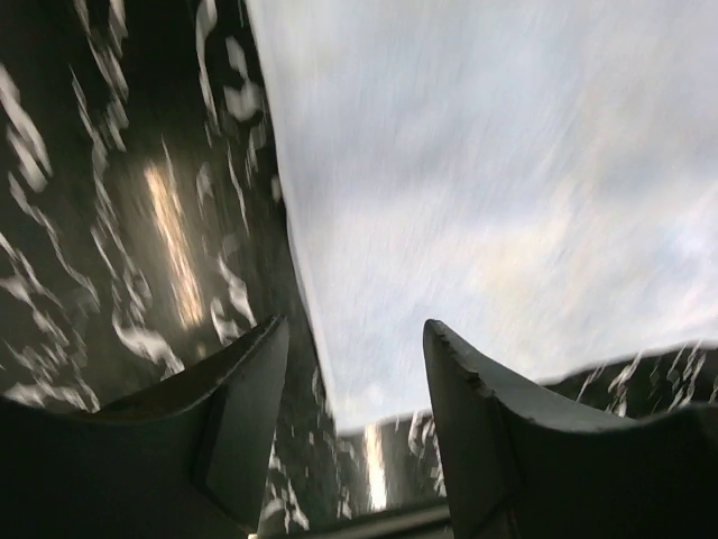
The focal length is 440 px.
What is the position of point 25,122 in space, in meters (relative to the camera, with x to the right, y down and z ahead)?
(-0.162, -0.073, 0.209)

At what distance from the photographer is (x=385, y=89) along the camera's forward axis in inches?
9.27

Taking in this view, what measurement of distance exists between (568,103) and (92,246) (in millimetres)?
286

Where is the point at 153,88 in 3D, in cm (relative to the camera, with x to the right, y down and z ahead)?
(-10.3, -9.2, 21.6)

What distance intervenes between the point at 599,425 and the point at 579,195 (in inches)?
10.06

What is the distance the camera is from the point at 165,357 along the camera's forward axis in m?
0.26

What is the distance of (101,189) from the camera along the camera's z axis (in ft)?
0.74

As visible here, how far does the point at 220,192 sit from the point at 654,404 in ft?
1.25

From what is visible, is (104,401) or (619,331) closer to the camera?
(104,401)

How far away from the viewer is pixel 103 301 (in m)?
0.24

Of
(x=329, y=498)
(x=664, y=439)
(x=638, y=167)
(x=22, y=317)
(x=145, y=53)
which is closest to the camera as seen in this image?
(x=664, y=439)

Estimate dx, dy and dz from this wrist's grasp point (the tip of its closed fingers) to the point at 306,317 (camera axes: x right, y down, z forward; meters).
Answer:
(-0.032, 0.008, 0.124)

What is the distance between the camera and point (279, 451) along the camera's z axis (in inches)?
11.95

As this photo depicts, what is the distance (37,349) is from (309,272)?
160 mm

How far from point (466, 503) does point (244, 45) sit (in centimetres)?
22.1

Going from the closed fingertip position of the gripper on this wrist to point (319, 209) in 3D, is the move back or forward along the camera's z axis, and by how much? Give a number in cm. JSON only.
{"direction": "forward", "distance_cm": 10.3}

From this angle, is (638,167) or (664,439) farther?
(638,167)

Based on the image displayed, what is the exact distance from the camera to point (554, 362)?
12.81 inches

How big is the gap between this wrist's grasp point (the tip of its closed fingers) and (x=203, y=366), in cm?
6.2

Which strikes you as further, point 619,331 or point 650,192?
point 619,331

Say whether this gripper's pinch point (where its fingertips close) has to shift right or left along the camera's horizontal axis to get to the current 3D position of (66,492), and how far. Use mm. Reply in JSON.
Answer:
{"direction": "left", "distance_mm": 29}

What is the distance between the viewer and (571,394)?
0.34 m

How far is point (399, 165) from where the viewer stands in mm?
253

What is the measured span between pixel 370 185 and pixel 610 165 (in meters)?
0.16

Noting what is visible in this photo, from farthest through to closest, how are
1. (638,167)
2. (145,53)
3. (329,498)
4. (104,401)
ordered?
(329,498) > (638,167) > (104,401) > (145,53)

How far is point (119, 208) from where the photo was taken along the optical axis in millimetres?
231

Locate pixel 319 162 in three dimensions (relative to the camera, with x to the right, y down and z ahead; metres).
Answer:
(-0.023, -0.062, 0.243)
